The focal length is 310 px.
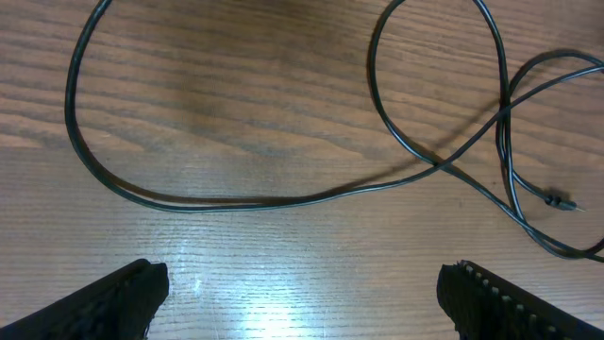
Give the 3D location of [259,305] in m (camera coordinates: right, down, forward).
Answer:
(-0.035, 0.106, 0.238)

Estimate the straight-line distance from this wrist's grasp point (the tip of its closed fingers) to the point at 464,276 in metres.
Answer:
0.048

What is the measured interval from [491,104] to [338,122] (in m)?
0.141

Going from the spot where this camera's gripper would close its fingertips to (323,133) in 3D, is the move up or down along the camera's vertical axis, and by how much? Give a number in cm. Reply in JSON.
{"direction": "up", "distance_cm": 6.1}

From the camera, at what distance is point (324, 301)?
9.85 inches

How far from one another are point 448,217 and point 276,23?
0.699ft

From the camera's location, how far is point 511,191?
0.275m

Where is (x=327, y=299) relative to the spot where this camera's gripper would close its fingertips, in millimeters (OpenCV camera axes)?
(19, 73, 155)

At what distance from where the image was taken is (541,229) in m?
0.292

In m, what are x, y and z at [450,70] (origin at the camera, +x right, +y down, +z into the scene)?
(0.121, -0.082, 0.252)

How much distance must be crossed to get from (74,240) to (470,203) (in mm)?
310

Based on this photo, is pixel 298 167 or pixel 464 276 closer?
pixel 464 276

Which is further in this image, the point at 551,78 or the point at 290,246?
the point at 551,78

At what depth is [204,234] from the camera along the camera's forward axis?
8.78 inches

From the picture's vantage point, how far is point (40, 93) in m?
0.191

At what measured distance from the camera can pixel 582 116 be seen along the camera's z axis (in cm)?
28.8

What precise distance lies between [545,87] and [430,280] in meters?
0.203

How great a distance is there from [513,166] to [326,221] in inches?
7.19

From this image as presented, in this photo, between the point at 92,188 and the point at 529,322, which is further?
the point at 92,188

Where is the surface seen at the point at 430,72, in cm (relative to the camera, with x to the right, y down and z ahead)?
(10.3, -7.9, 24.8)

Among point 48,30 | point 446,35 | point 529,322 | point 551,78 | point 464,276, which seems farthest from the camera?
point 551,78

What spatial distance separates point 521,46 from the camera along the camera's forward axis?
0.265m

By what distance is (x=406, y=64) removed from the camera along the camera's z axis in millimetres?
243

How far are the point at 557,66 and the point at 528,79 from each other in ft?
0.111

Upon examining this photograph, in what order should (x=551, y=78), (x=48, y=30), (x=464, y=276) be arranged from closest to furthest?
(x=464, y=276)
(x=48, y=30)
(x=551, y=78)

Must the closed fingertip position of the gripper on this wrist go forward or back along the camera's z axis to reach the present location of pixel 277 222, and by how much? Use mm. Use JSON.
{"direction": "forward", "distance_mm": 139}

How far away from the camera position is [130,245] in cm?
21.3
